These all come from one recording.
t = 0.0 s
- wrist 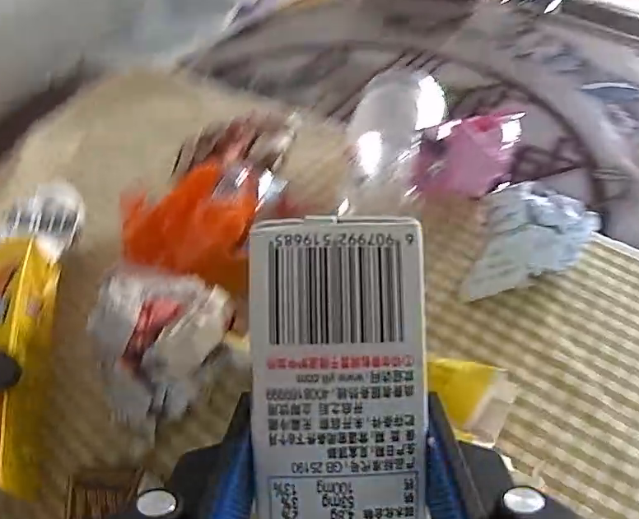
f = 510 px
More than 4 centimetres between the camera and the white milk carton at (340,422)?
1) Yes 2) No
1) Yes
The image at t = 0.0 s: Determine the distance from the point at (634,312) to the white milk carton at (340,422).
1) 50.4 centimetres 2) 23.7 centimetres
2) 23.7 centimetres
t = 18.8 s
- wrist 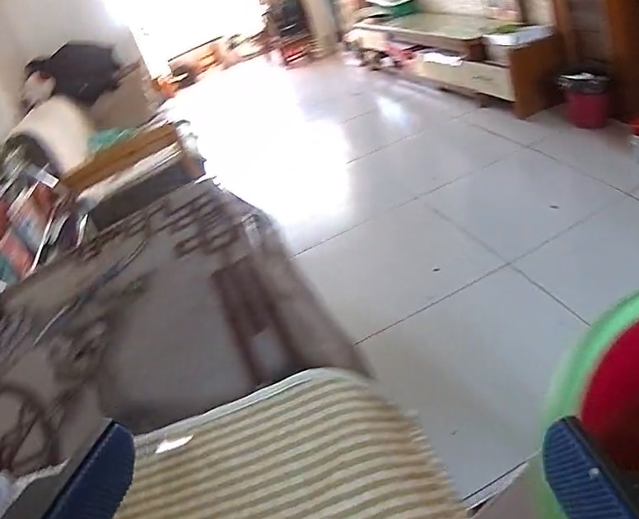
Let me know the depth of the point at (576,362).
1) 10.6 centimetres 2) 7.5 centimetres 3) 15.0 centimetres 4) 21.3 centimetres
4) 21.3 centimetres
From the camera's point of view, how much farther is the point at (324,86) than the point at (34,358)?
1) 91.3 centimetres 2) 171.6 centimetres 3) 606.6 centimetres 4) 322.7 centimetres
4) 322.7 centimetres
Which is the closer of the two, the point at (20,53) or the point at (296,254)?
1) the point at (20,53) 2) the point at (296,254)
2) the point at (296,254)
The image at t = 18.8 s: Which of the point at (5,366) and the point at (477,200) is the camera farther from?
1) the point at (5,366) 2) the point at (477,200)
2) the point at (477,200)
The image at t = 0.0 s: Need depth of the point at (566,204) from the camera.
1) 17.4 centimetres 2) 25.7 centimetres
2) 25.7 centimetres
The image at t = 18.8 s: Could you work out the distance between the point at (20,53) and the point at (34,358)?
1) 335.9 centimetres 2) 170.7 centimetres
1) 335.9 centimetres
